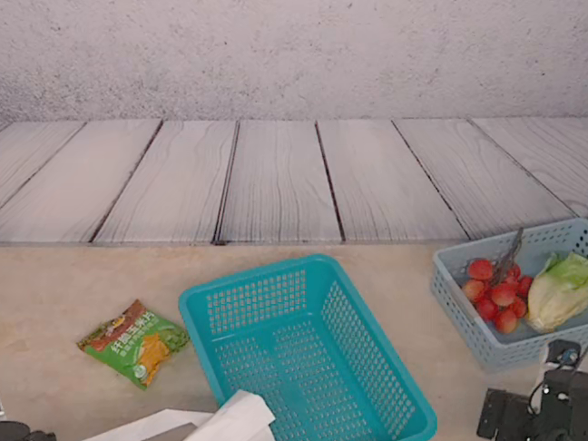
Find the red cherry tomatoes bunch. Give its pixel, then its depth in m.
(500, 295), 1.094 m
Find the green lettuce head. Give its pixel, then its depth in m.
(569, 284), 1.087 m
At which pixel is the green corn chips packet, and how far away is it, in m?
(138, 344), 1.047 m
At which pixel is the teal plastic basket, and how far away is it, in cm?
(294, 338), 111.0 cm
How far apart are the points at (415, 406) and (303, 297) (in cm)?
27.8
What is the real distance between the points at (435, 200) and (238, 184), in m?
0.347
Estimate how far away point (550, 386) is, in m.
0.728
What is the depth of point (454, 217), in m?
1.236
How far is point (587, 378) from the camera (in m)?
0.736
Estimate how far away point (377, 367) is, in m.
0.983
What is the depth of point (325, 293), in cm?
108.7
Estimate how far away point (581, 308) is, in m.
1.077
